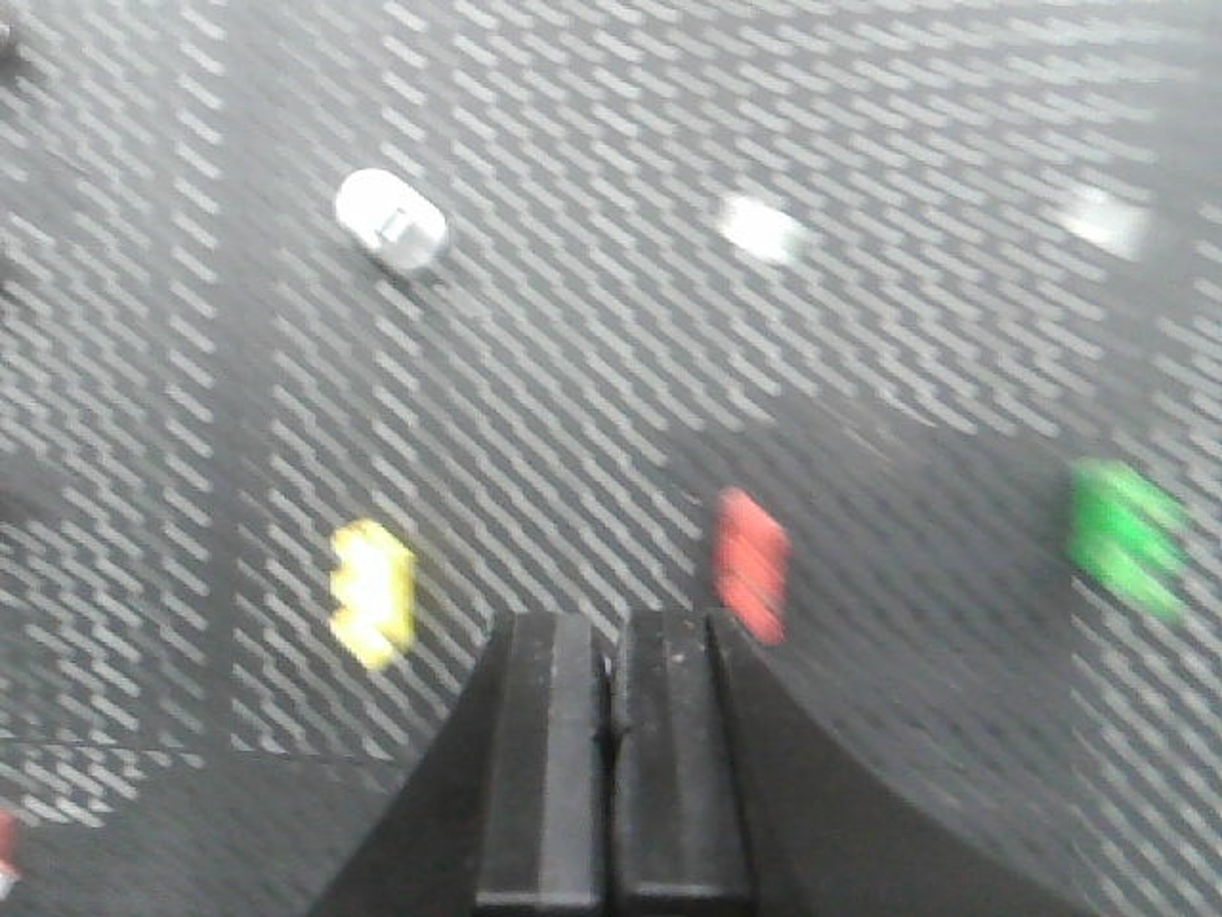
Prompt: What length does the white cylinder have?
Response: About 5.1 centimeters.

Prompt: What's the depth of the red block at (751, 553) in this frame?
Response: About 39.9 centimeters.

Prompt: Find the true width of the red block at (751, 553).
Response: About 3.0 centimeters.

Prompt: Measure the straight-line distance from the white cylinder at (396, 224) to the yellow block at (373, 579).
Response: About 15.4 centimeters.

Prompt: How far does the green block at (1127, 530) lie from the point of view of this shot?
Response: About 38.6 centimeters.

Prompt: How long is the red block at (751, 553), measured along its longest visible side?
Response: About 5.3 centimeters.

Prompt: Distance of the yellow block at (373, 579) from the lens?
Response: About 40.5 centimeters.

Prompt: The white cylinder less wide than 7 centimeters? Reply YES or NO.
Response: YES.

